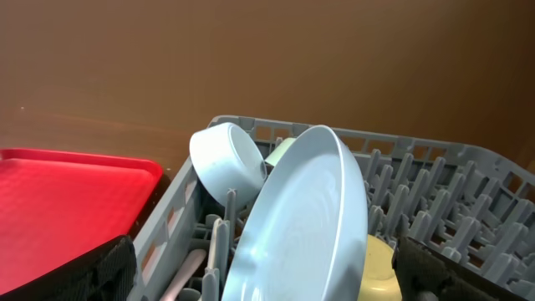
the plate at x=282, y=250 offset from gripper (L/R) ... 0.6 inches to the right
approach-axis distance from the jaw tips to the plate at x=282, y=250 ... 4.2 inches
